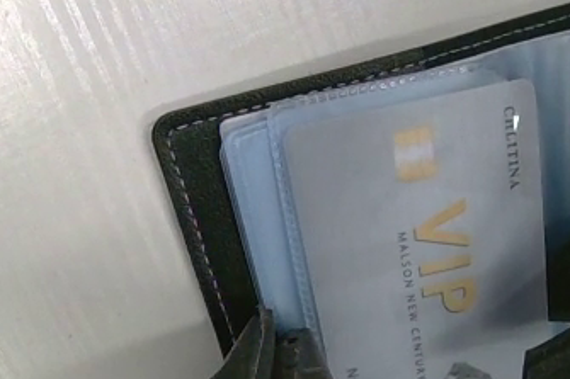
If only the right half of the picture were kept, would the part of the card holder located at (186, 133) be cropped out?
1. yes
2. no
1.
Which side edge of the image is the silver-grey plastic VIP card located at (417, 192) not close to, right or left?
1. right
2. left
2.
